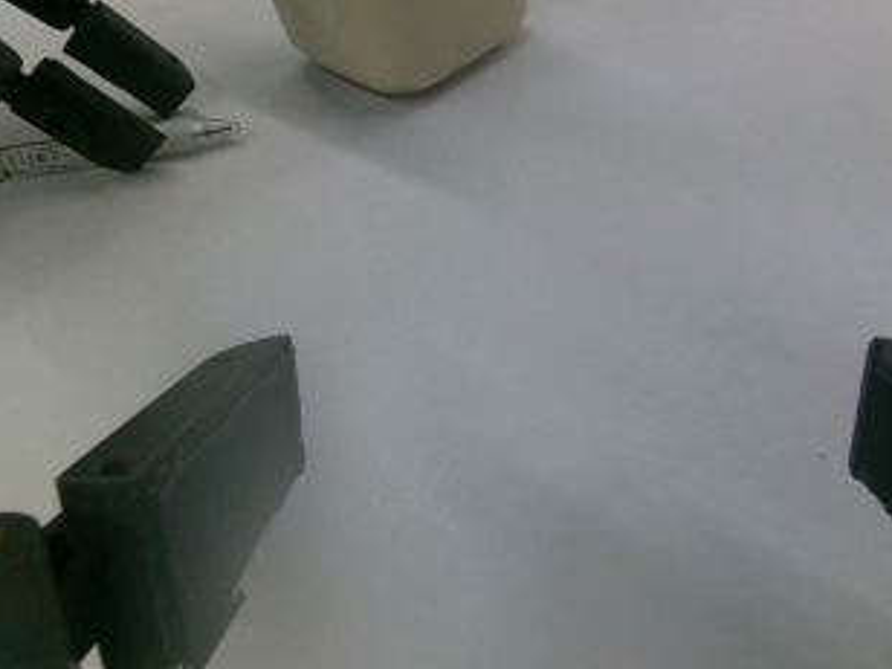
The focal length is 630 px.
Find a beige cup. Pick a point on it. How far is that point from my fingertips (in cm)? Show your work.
Where the fingertips would meet: at (567, 357), depth ≈ 11.2 cm
Beige cup: at (392, 27), depth ≈ 21.0 cm
Ahead = object depth − fingertip depth = 21.0 − 11.2 = 9.8 cm
Right of the fingertips ≈ -5.1 cm
Down from the fingertips ≈ -10.5 cm
Distance = √(ahead² + right² + down²) = √(9.8² + (-5.1)² + (-10.5)²) = 15.2 cm
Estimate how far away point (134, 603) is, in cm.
6.0
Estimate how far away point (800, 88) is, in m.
0.221
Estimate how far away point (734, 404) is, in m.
0.146
